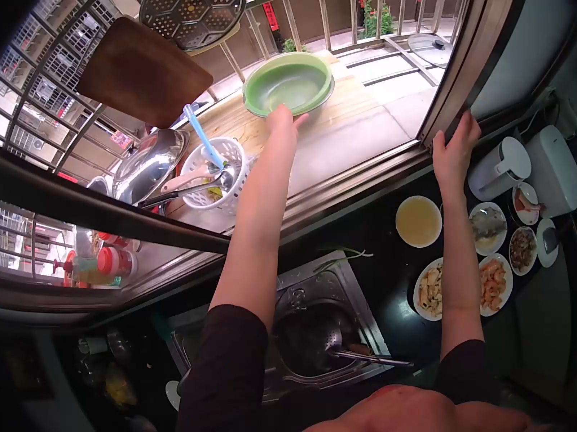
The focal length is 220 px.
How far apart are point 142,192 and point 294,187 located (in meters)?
0.478

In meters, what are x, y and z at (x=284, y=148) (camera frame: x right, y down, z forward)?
(-0.008, -0.115, 0.368)

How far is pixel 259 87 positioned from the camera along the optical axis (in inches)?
22.12

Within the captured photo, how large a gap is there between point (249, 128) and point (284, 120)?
272 millimetres

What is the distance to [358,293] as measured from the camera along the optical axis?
60.4cm

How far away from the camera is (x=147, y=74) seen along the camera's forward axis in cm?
45.1

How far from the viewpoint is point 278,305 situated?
667mm

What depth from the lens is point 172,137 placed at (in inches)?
25.04

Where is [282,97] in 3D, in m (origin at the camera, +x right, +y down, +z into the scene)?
(-0.021, -0.343, 0.577)

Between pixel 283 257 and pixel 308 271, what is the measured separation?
0.301ft

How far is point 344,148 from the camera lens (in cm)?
52.3

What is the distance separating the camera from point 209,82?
1.865 ft

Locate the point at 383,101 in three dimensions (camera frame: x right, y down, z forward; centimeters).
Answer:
(27.8, -34.4, 55.5)

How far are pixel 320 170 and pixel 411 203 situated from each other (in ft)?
0.834

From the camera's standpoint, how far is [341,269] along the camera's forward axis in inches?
25.26

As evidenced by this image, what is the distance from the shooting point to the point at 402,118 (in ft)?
1.725
